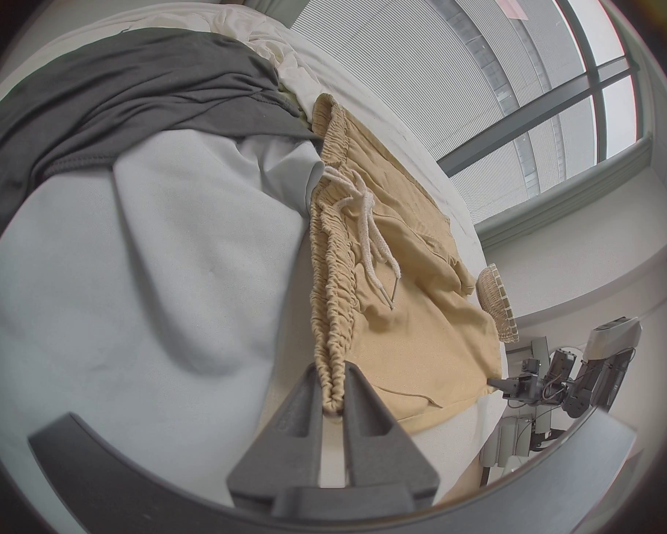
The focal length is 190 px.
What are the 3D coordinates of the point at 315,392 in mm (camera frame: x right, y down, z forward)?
(-6, 48, 64)

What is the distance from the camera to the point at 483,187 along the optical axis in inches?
47.97

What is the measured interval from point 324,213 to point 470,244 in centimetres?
80.8

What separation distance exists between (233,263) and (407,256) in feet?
0.552

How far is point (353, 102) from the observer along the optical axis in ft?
1.234

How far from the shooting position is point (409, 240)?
0.189 meters

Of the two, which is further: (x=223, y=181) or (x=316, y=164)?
(x=316, y=164)

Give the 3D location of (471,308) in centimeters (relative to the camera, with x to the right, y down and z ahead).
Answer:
(23.1, 6.9, 27.3)

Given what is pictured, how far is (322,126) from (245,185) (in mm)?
145

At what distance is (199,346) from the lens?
2.86 inches

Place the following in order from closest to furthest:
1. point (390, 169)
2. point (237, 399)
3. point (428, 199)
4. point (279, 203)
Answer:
point (237, 399)
point (279, 203)
point (390, 169)
point (428, 199)

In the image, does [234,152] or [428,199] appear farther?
[428,199]

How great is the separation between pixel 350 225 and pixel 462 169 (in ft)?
4.972

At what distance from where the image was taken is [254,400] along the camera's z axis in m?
0.085

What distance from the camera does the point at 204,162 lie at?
84 millimetres

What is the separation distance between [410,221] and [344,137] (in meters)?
0.125

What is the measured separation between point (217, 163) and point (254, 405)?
137mm

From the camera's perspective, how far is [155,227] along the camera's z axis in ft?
0.206

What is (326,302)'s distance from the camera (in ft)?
0.313

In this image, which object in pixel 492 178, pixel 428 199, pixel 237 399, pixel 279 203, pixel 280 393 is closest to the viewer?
pixel 237 399

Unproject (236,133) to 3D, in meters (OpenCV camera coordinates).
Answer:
(-0.064, -0.088, 0.100)

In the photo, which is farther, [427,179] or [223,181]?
[427,179]

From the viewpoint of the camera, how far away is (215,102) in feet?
0.290
